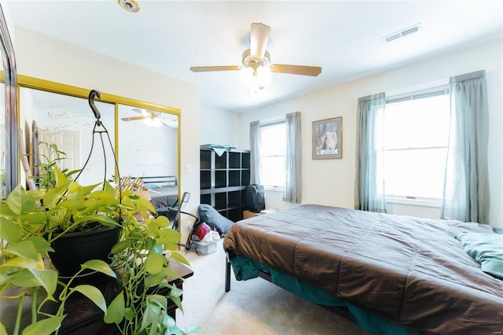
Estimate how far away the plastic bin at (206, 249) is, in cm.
295.9
